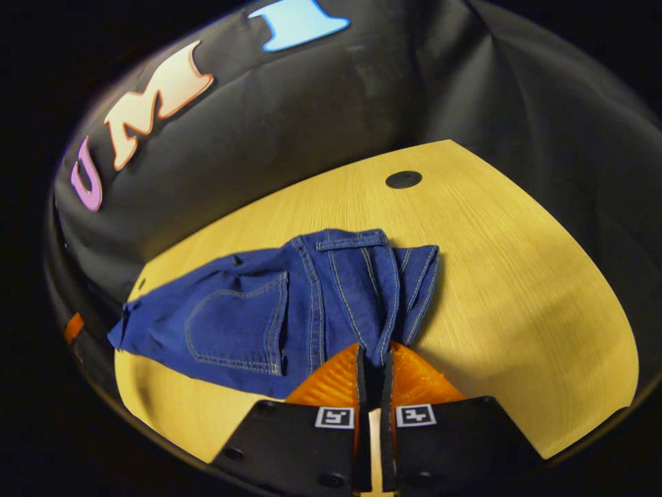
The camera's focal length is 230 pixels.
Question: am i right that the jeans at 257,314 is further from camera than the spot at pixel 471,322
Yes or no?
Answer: yes

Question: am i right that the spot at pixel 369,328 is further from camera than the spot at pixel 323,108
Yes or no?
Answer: no

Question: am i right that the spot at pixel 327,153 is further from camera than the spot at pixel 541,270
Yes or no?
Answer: yes

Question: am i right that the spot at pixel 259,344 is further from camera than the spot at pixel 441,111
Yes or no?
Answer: no

